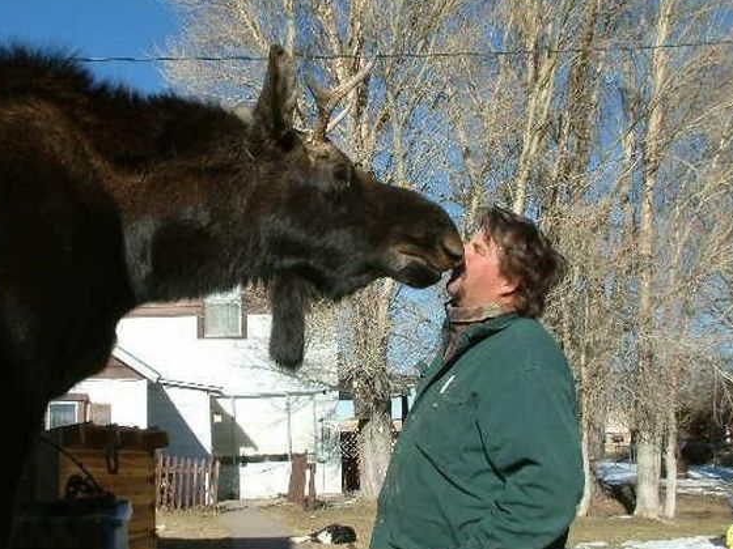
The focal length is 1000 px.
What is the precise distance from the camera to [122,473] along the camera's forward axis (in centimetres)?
743

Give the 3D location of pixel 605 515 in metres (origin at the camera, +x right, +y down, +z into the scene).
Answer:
(4.99, 5.05, 20.91)

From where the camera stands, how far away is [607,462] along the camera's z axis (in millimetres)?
39931

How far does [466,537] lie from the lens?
2827mm

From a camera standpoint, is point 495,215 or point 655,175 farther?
point 655,175

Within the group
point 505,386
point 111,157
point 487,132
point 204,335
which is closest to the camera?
point 505,386

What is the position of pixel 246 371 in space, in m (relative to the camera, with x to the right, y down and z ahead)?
(-3.22, 2.62, 26.73)

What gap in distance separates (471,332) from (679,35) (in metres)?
20.3

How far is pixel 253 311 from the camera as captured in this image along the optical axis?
60.4ft

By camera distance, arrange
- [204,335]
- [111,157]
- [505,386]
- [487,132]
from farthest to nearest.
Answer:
[204,335] > [487,132] > [111,157] > [505,386]

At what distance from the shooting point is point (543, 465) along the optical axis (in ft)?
8.80

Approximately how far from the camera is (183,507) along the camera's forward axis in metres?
21.5

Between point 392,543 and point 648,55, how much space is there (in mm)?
20266

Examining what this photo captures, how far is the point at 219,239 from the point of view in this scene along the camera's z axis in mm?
3756

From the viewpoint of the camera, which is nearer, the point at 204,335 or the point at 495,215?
the point at 495,215

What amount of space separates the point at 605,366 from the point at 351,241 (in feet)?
55.0

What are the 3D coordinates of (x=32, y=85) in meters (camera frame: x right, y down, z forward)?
(-1.15, -0.65, 3.40)

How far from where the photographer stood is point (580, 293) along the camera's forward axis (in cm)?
1975

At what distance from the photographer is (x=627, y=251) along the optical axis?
2011 cm

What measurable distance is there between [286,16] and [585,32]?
618cm

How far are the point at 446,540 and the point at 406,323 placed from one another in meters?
17.1

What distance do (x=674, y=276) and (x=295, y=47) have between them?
29.3 feet
